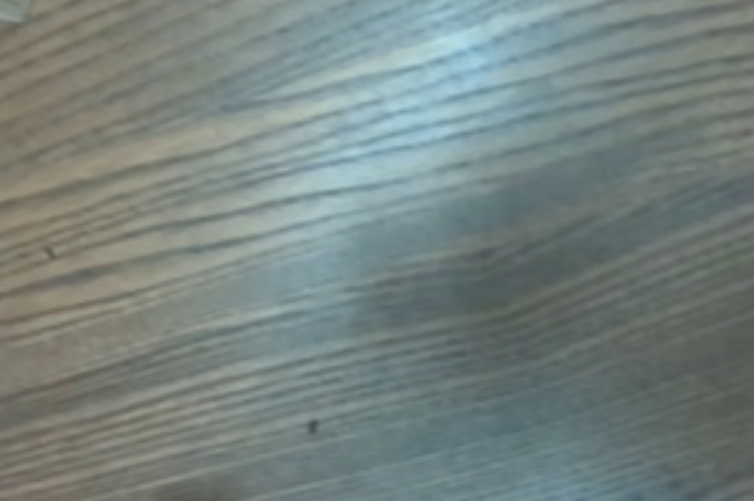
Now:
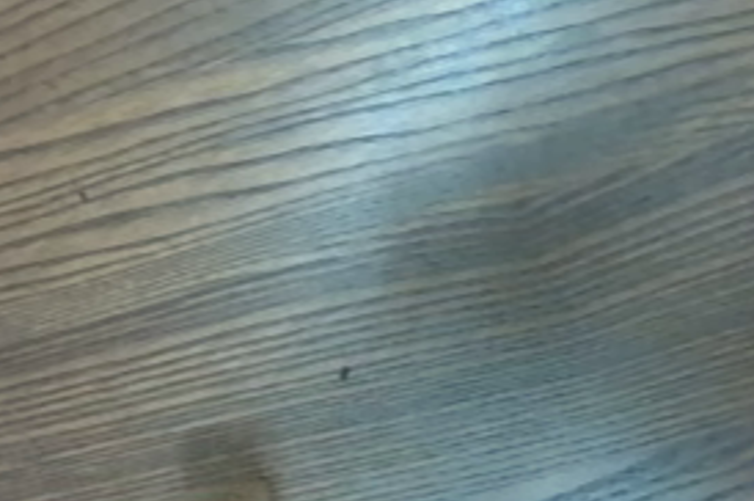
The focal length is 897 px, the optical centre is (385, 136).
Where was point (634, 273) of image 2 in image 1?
[595, 321]
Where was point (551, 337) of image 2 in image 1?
[516, 386]
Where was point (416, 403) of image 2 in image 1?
[384, 455]
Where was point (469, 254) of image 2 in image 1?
[433, 305]
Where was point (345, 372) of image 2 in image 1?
[313, 426]
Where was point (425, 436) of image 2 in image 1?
[393, 488]
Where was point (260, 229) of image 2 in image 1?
[226, 284]
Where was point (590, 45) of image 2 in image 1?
[547, 98]
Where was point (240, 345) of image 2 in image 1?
[207, 401]
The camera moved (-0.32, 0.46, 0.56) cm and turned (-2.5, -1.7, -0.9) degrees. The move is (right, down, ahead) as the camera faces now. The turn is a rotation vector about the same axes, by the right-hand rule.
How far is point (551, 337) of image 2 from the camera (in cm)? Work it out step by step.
Match in image 1: (516, 386)
Lens distortion: small
With the camera's turn undone = (516, 386) rotated by (2.5, 1.7, 0.9) degrees = (538, 348)
Disparity in x = 538 - 551 = -13 px
Pixels from centre = 538 - 385 = 153 px
Depth = (focal length · move right - pixels from centre · move ahead) / disparity = (897 · (-0.32) - 153 · 0.56) / (-13) = (-287.04 - 85.68) / (-13) = -372.72 / (-13) = 28.7 cm
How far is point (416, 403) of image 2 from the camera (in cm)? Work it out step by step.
Match in image 1: (384, 455)
Lens distortion: small
With the camera's turn undone = (384, 455) rotated by (2.5, 1.7, 0.9) degrees = (406, 412)
Disparity in x = 406 - 416 = -10 px
Pixels from centre = 406 - 385 = 21 px
Depth = (focal length · move right - pixels from centre · move ahead) / disparity = (897 · (-0.32) - 21 · 0.56) / (-10) = (-287.04 - 11.76) / (-10) = -298.8 / (-10) = 29.9 cm
